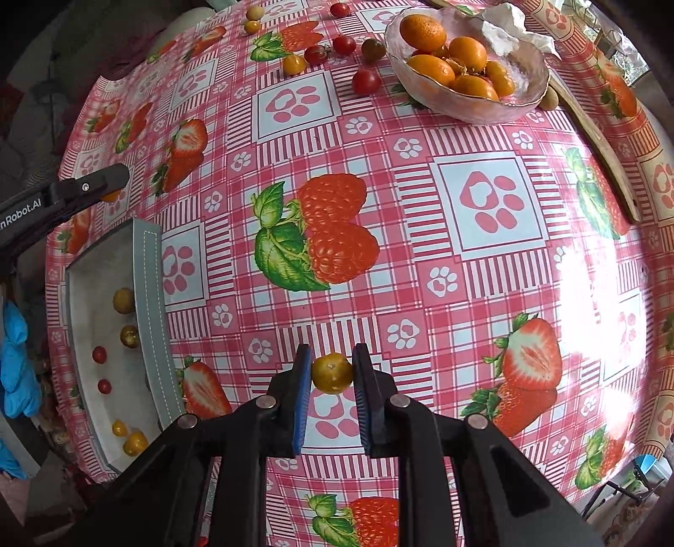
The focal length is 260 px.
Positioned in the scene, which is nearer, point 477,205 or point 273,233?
point 477,205

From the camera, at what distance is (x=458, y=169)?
147 millimetres

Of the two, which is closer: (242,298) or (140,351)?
(242,298)

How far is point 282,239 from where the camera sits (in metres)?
0.174

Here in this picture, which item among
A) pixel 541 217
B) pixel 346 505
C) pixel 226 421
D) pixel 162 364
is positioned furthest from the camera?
pixel 162 364

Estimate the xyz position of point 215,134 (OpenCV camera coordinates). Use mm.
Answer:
(-109, -145, 197)

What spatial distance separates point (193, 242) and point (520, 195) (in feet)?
0.838

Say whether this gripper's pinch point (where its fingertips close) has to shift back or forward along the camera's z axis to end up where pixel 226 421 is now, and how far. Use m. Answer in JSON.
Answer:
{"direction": "back", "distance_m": 0.064}

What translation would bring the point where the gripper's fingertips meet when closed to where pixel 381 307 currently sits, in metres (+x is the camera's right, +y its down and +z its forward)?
(0.030, -0.024, 0.028)

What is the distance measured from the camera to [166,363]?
0.184 m

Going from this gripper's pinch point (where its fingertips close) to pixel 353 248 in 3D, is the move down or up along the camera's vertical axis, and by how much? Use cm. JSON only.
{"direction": "up", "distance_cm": 6.1}

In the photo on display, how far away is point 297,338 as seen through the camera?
16.9 centimetres

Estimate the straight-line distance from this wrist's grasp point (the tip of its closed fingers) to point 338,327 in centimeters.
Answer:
3.6

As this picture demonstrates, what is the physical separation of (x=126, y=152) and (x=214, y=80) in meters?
0.162

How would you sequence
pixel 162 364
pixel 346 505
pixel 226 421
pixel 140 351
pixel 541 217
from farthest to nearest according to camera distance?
1. pixel 140 351
2. pixel 162 364
3. pixel 346 505
4. pixel 541 217
5. pixel 226 421

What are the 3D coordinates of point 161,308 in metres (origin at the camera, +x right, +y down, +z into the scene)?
(-0.149, 0.019, 0.194)

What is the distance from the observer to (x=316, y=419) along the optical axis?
6.46 inches

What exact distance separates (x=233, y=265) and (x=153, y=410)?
18.3 centimetres

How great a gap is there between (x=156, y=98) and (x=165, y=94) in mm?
24

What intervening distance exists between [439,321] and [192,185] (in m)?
0.229

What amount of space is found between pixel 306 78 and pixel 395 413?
253mm

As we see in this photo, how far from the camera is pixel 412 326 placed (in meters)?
0.152

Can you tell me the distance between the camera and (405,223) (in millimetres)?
155

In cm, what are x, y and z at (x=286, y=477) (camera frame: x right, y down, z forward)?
(-3.6, 15.6, 16.9)

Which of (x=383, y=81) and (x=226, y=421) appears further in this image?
(x=383, y=81)

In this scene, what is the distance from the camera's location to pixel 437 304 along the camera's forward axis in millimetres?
149

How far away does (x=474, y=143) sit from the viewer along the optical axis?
5.66 inches
